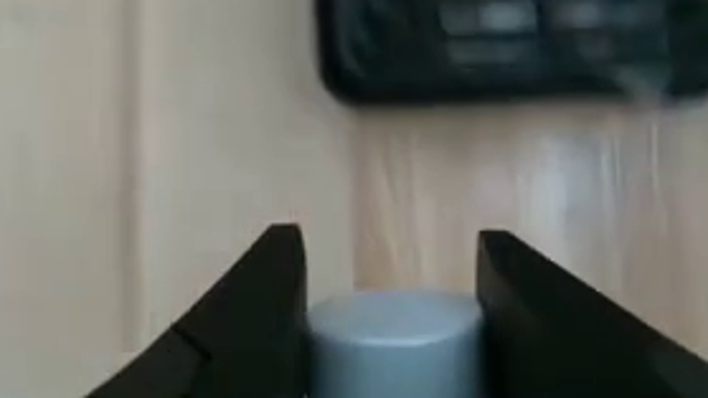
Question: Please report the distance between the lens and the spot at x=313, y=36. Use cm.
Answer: 16.7 cm

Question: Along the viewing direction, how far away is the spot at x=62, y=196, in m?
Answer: 0.164 m

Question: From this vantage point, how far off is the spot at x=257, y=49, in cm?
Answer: 16.7 cm

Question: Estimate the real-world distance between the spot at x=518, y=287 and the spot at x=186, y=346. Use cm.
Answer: 3.5 cm

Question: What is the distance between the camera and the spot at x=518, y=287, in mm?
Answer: 86 mm

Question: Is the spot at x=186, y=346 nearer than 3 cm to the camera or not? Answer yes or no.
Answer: no

